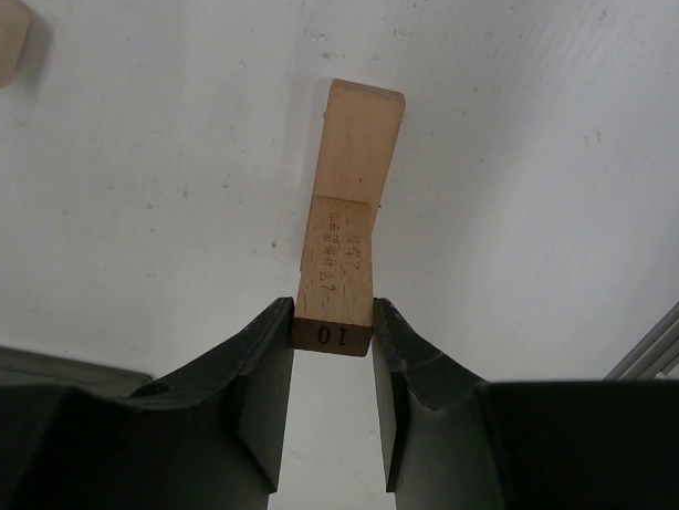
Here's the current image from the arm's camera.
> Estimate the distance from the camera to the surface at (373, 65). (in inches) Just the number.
6.7
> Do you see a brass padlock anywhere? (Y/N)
N
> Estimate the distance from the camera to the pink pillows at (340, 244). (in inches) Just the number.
no pink pillows visible
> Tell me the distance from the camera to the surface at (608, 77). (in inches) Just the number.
6.6
